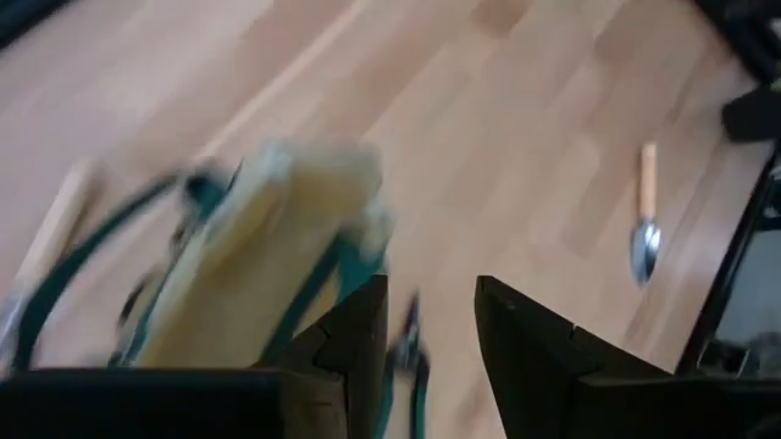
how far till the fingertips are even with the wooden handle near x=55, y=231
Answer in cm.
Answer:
~17.6 centimeters.
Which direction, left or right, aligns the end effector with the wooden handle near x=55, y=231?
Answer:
Left.
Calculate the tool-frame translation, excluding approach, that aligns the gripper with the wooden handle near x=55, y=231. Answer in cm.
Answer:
26.5 centimeters left, 5.0 centimeters down.
